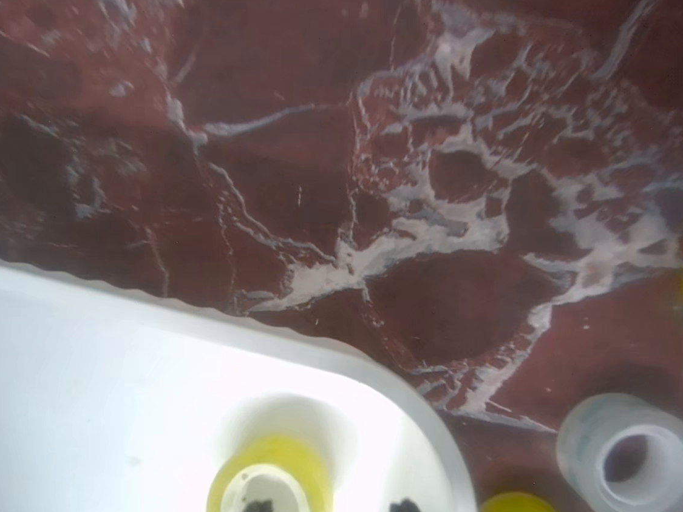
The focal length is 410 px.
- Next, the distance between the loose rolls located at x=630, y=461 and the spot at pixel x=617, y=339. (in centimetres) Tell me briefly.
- Estimated: 5.1cm.
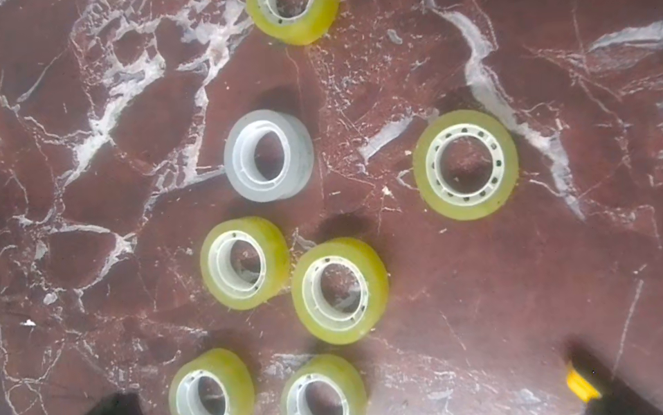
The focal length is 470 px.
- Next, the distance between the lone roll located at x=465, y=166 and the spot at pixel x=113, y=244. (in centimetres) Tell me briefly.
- Estimated: 23.2cm.
